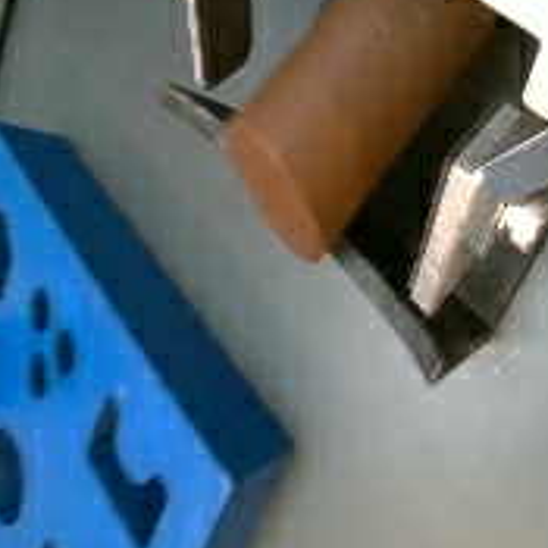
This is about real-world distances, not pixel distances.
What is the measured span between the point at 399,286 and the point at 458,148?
0.051m

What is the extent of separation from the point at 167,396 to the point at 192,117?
91 millimetres

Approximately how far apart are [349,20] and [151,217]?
181mm

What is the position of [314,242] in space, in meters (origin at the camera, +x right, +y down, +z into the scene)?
(0.011, -0.007, 0.137)

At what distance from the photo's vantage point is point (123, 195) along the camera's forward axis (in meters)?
0.302

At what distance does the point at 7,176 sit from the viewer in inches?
11.14

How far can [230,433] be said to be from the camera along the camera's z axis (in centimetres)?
21.6

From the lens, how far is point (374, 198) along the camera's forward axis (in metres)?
0.205

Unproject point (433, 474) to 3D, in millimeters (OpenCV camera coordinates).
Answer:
(65, 61, 199)

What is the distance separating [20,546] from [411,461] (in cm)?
22.1

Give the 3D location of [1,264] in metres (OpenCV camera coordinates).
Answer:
(-0.174, -0.005, 0.316)

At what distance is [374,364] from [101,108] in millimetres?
213

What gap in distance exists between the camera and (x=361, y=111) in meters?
0.132

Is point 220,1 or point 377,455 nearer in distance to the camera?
point 220,1

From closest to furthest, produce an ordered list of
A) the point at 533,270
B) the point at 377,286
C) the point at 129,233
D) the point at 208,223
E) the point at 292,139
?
the point at 292,139 → the point at 377,286 → the point at 533,270 → the point at 208,223 → the point at 129,233

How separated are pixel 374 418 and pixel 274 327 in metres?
0.059

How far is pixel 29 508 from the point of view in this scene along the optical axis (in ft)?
0.896

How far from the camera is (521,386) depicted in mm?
181

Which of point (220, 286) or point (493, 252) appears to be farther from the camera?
point (220, 286)

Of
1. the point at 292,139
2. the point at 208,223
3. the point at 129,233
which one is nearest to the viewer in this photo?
the point at 292,139

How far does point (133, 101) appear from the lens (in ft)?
0.974

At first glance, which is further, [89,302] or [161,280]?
[161,280]

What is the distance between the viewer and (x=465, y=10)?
0.143 meters
